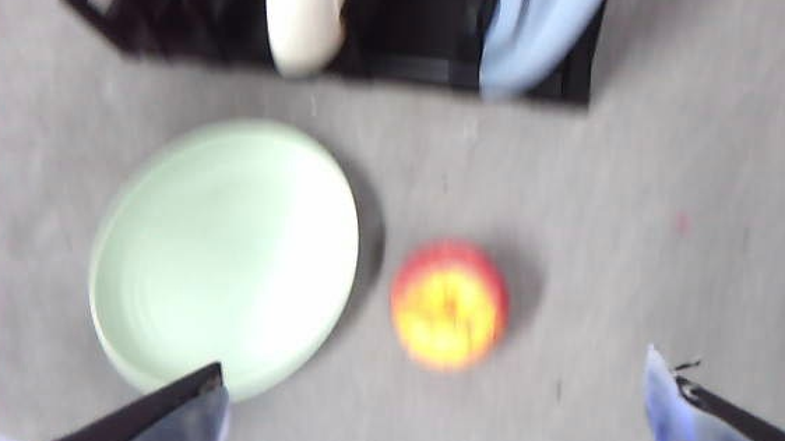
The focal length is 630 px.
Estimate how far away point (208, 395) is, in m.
0.117
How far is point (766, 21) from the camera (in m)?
0.428
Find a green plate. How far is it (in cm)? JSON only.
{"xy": [224, 257], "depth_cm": 46.1}
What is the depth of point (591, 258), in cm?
40.3
